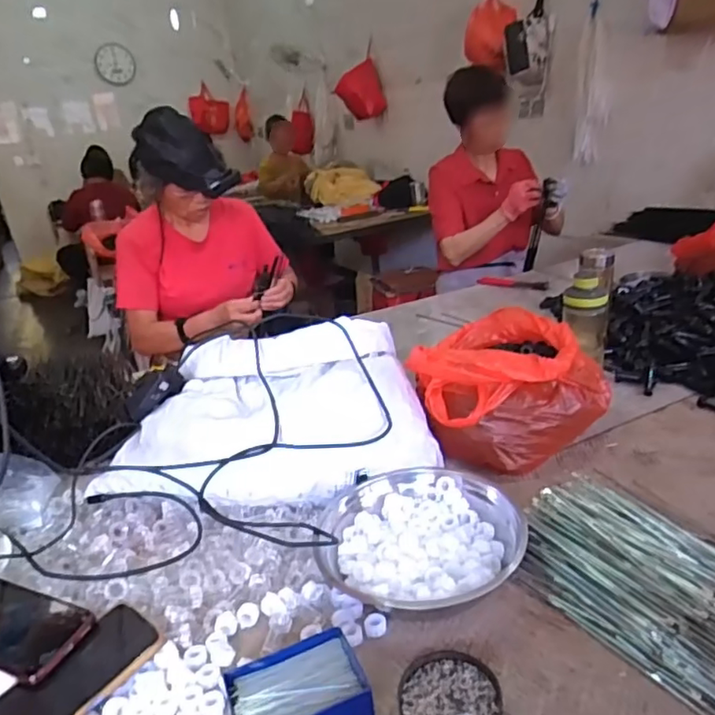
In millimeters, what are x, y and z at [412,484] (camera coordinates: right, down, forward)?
(63, 147, 682)

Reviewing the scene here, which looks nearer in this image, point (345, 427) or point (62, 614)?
point (62, 614)

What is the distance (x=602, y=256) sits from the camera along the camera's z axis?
116.6 centimetres

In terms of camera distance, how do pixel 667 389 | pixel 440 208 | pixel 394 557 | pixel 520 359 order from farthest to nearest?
pixel 440 208 → pixel 667 389 → pixel 520 359 → pixel 394 557

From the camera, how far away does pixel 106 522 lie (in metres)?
0.77

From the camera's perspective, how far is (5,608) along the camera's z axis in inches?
23.60

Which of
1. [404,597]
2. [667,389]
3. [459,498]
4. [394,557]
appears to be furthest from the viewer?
[667,389]

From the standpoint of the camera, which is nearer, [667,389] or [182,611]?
[182,611]

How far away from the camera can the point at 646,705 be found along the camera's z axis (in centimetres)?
48.9

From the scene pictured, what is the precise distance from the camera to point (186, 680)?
0.54 meters

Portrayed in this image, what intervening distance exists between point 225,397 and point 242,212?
1.02 metres

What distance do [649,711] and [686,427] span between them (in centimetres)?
52.2

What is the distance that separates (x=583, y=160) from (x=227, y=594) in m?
2.31

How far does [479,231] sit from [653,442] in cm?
117.2

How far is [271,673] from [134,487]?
0.36 m

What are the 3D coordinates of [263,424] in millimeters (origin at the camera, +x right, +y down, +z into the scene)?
(-118, 83, 737)

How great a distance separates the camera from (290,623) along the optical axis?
0.60m

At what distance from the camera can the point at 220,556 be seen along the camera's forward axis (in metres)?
0.68

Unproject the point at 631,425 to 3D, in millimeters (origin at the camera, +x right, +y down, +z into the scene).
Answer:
(424, 105, 913)

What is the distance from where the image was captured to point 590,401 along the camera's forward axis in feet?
2.79

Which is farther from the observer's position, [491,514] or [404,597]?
[491,514]

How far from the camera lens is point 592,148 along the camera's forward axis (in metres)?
2.35

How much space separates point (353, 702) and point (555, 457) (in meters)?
0.50
